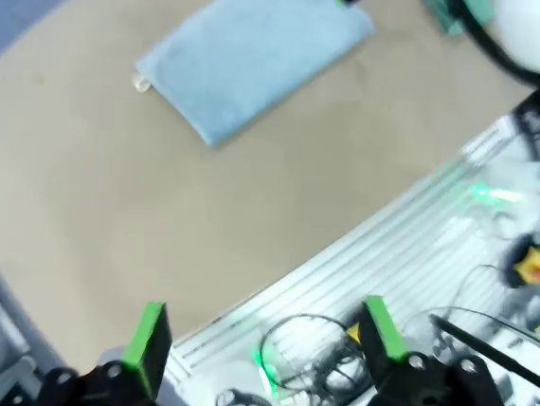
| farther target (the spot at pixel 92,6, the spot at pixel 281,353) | the spot at pixel 281,353 |
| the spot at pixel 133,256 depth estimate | 19.9 in |
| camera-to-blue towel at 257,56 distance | 19.9 in |
